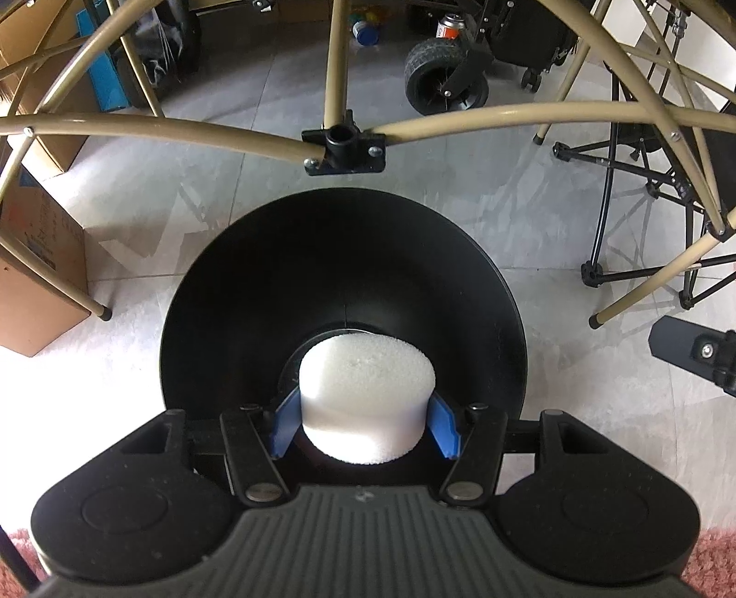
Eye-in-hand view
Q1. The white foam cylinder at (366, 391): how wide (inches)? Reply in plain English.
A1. A gripper closing on the white foam cylinder at (366, 391) needs an opening of about 1.9 in.

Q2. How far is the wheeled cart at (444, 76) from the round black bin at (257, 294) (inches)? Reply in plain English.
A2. The distance of the wheeled cart at (444, 76) from the round black bin at (257, 294) is about 22.7 in.

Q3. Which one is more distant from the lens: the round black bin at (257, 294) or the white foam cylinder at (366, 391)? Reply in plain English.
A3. Comparing how far the round black bin at (257, 294) and the white foam cylinder at (366, 391) are from the camera, the farther is the round black bin.

